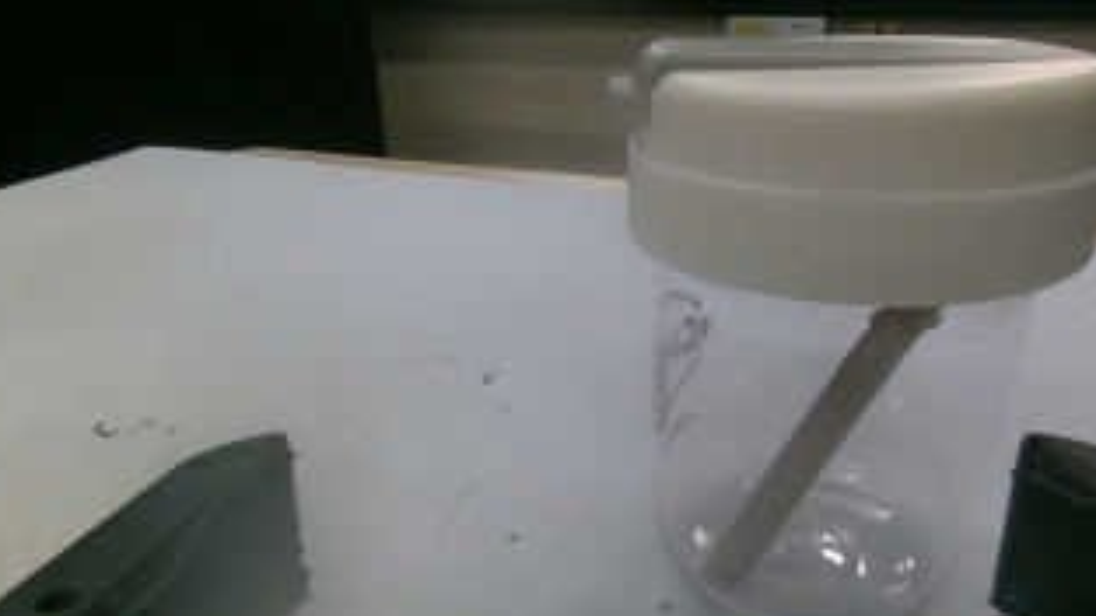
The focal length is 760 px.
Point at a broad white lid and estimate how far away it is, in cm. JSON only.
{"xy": [877, 183], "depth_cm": 10.6}
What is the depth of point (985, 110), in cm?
10.2
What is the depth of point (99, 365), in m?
0.298
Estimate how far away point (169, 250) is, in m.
0.417
